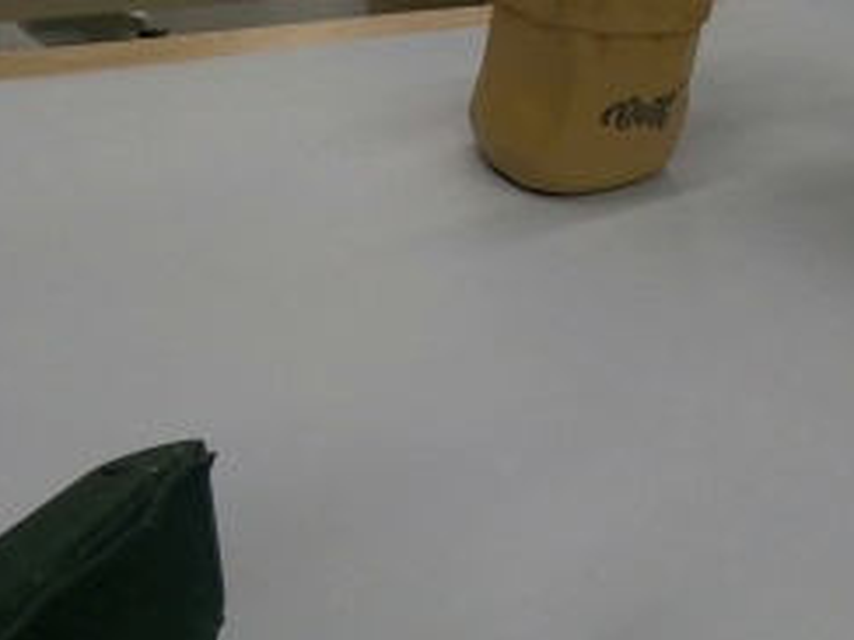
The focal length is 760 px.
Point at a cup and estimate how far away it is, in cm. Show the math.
Position in the image: (579, 106)
Edge pixels: (474, 97), (687, 97)
Size in pixels = 687 − 474 = 213 px
Actual size ≈ 8.0 cm
Distance = focal length × actual size / size in pixels = 760 × 8.0 / 213 = 28.5 cm
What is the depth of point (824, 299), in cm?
25.8
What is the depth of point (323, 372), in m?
0.205
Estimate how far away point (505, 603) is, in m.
0.158
